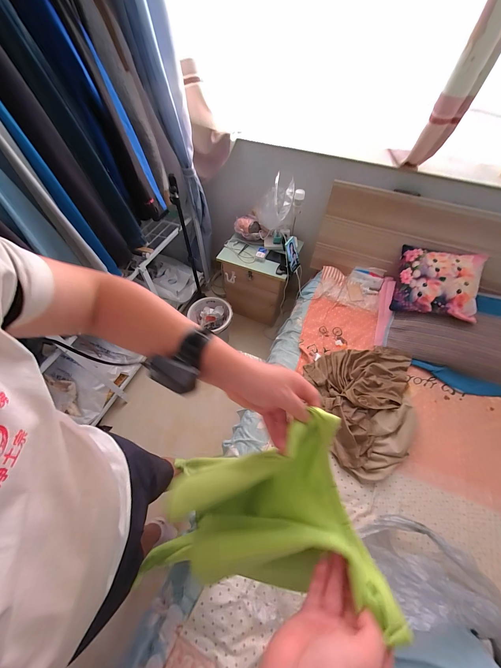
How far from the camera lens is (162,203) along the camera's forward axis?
105.4cm

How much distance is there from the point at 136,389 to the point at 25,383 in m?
1.282

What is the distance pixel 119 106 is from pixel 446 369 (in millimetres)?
1497

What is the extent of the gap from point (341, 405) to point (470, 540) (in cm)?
51.8

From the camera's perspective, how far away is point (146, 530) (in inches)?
40.10

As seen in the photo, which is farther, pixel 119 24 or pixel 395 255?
pixel 395 255

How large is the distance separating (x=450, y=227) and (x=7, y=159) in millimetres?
1583

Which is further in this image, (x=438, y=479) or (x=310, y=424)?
(x=438, y=479)

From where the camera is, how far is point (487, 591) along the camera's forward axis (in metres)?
0.633

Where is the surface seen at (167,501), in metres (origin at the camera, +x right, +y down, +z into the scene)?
(-0.385, 0.779, 1.164)

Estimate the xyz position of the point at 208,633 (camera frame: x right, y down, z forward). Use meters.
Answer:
(-0.111, 0.795, 0.662)

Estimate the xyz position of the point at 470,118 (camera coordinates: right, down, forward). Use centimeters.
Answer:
(74.4, -73.1, 84.6)

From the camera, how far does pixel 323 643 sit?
209mm

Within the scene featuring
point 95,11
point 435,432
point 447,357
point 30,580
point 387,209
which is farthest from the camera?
point 387,209

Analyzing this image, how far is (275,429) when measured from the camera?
353 millimetres

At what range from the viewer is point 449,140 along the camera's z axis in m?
0.910

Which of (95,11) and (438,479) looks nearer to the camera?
(95,11)

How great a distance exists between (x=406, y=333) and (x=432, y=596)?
2.808 ft

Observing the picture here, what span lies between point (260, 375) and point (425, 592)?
2.589ft

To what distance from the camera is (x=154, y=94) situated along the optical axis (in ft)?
2.603

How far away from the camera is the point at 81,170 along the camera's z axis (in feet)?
2.397

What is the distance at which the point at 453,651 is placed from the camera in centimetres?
56.9

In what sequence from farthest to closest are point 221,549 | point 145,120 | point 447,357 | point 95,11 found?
point 447,357 → point 145,120 → point 95,11 → point 221,549
